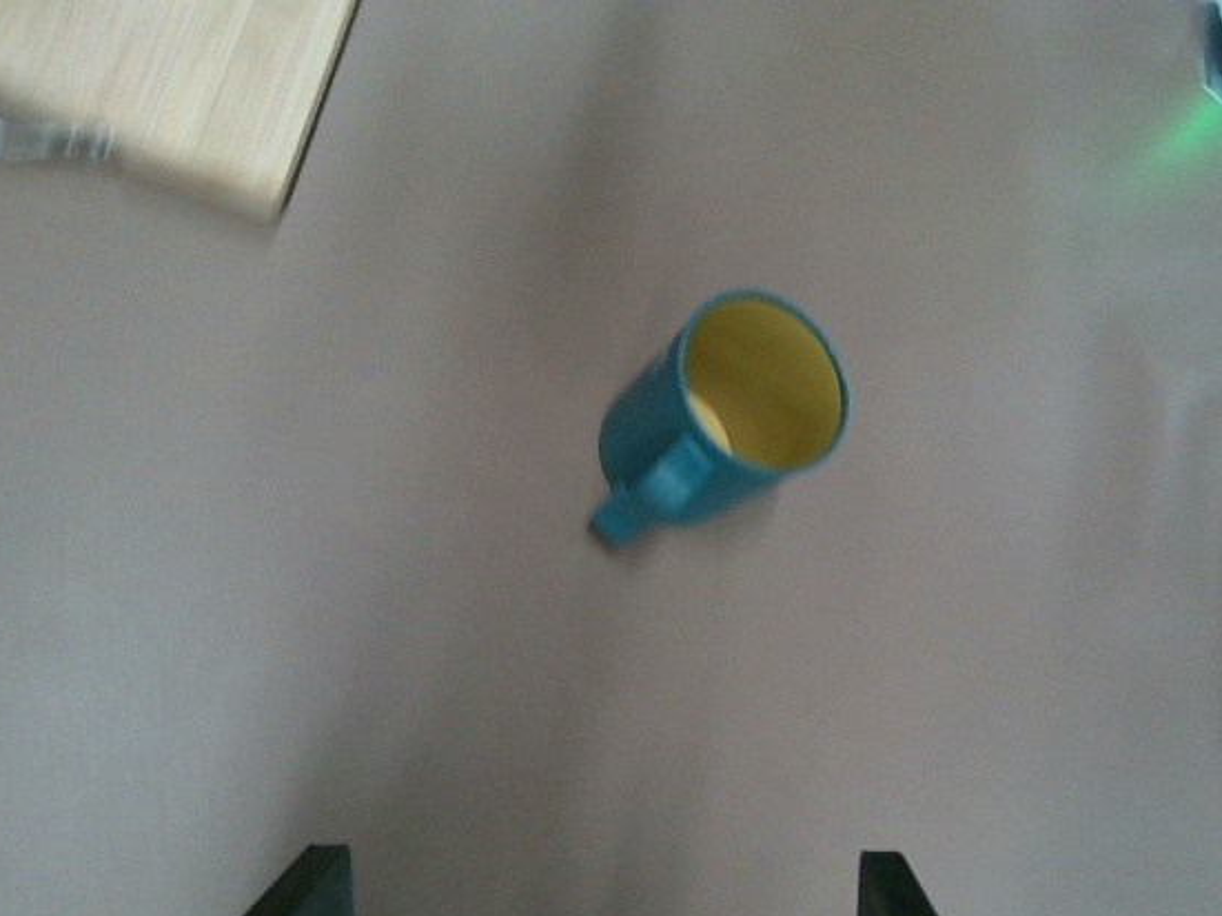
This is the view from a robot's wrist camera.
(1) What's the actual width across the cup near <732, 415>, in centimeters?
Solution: It's about 7.2 centimeters across.
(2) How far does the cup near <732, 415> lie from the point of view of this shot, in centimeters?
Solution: I'd say 41.3 centimeters.
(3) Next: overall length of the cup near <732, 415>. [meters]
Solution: Looks like 0.119 meters.
